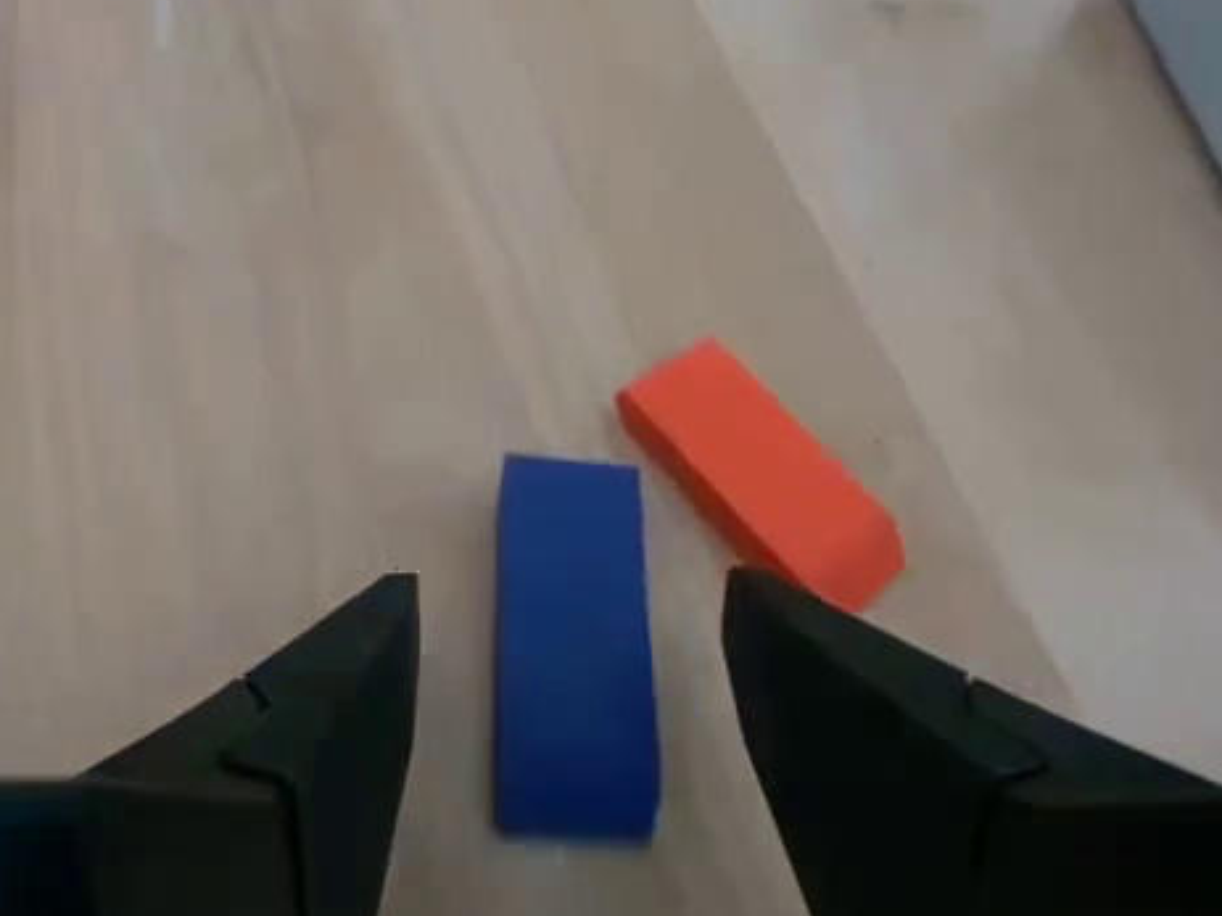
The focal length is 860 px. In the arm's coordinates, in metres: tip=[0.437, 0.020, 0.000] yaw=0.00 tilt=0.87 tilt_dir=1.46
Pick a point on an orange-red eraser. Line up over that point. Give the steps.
Orange-red eraser: at (761, 494)
Going straight down, the gripper lands at: (564, 612)
Error right in the image: about 0.030 m
Error up in the image: about 0.019 m
Image right, in the arm's axes = (cos(yaw), sin(yaw)) = (cos(0.00), sin(0.00)) = (1.000, 0.000)
Image up, in the arm's axes = (-sin(yaw), cos(yaw)) = (0.000, 1.000)
Move = error right * image right + error up * image up = 0.030 * (1.000, 0.000) + 0.019 * (0.000, 1.000) = (0.030, 0.019) m
New position = tip + move = (0.437, 0.020) + (0.030, 0.019) = (0.467, 0.039) m
Length of the move = sqrt(0.030^2 + 0.019^2) = 0.036 m
Lined up to begin with (within 0.02 m)? 0.036 >= 0.02, so no
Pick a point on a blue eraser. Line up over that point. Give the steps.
Blue eraser: at (576, 637)
Going straight down, the gripper lands at: (564, 612)
Error right in the image: about 0.002 m
Error up in the image: about -0.003 m
Image right, in the arm's axes = (cos(yaw), sin(yaw)) = (cos(0.00), sin(0.00)) = (1.000, 0.000)
Image up, in the arm's axes = (-sin(yaw), cos(yaw)) = (0.000, 1.000)
Move = error right * image right + error up * image up = 0.002 * (1.000, 0.000) + (-0.003) * (0.000, 1.000) = (0.002, -0.003) m
New position = tip + move = (0.437, 0.020) + (0.002, -0.003) = (0.439, 0.017) m
Length of the move = sqrt(0.002^2 + (-0.003)^2) = 0.004 m
Lined up to begin with (within 0.02 m)? 0.004 < 0.02, so yes
